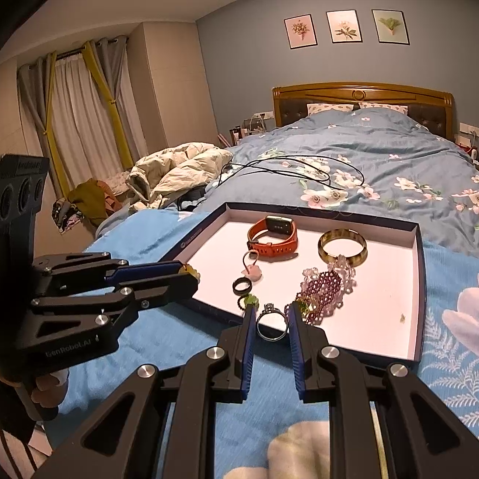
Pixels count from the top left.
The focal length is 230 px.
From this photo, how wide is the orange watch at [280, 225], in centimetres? Best guess: 6.9 centimetres.
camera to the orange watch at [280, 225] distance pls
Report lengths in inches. That's 12.2 inches.
